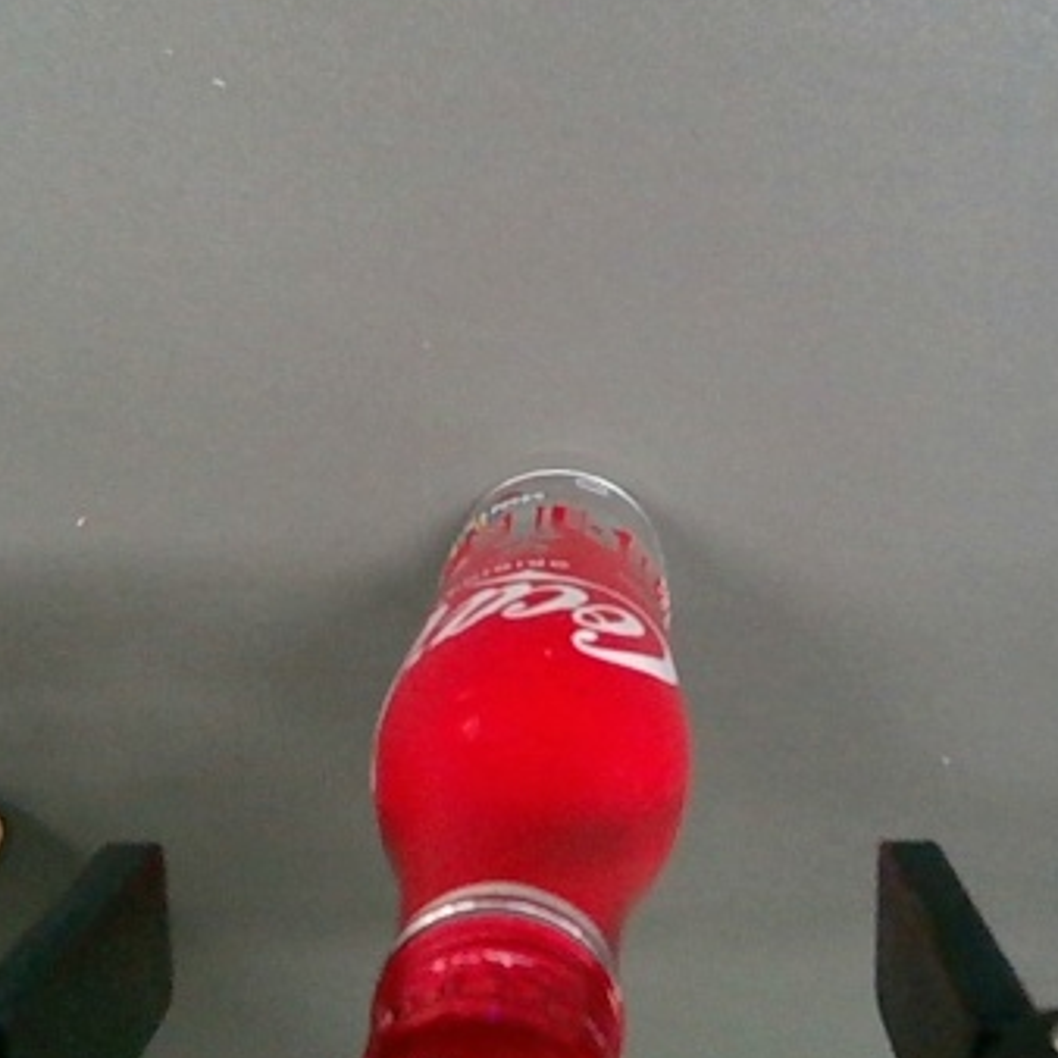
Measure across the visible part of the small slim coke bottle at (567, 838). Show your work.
Real span ≈ 4.2 cm
Opposite edges: (380, 831), (674, 842)
Apparent span = √((674 − 380)² + (842 − 831)²) = 294 px
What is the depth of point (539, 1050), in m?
0.118
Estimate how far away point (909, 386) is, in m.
0.298
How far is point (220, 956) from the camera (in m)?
0.329
